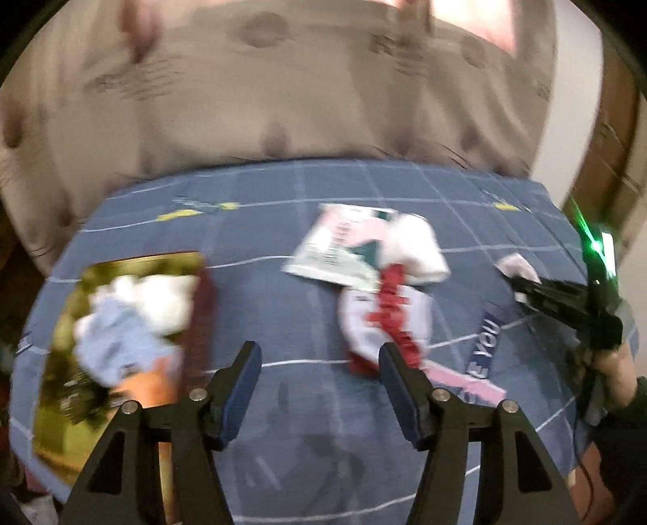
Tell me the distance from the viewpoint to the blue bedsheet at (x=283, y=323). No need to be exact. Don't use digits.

Nine inches

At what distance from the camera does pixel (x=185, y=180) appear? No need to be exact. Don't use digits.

Sixteen inches

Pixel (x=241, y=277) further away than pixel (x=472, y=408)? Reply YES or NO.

YES

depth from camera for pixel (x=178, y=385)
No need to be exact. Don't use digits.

Five inches

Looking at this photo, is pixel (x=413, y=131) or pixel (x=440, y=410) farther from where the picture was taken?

Pixel (x=413, y=131)

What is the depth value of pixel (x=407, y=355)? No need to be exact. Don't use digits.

Seven inches

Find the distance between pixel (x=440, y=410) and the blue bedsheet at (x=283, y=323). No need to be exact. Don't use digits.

Seven inches

